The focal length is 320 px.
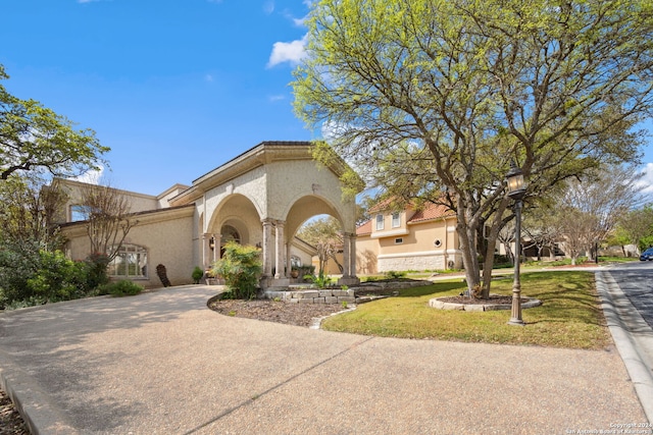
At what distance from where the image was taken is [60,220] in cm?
1695

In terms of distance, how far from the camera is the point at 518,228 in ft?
22.5

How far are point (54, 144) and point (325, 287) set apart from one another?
12095 mm

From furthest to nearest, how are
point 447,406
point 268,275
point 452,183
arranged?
point 268,275
point 452,183
point 447,406

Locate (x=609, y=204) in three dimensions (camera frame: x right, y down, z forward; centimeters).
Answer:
(1957, -92, 2241)

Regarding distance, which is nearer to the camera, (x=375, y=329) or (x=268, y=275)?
(x=375, y=329)

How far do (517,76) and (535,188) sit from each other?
462 centimetres

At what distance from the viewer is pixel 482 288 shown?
865cm

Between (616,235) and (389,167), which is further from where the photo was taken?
(616,235)

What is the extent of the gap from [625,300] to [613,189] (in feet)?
59.0

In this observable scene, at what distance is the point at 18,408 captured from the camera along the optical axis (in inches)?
133

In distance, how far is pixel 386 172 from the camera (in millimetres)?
10500

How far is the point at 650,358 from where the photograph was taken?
15.0ft

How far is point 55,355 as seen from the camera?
5086 mm

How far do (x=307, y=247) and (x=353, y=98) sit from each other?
18546 mm

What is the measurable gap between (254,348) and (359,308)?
458 centimetres

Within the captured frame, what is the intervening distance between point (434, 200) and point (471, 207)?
3.62 meters

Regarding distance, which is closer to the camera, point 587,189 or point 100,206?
point 100,206

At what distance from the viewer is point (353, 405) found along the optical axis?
322 cm

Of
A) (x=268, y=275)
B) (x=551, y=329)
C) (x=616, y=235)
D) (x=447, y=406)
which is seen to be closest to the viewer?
(x=447, y=406)

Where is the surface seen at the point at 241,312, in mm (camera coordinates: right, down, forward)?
(-2355, 2622, 8961)

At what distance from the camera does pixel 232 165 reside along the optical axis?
563 inches

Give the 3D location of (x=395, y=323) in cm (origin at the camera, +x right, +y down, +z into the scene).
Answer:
(143, 220, 673)
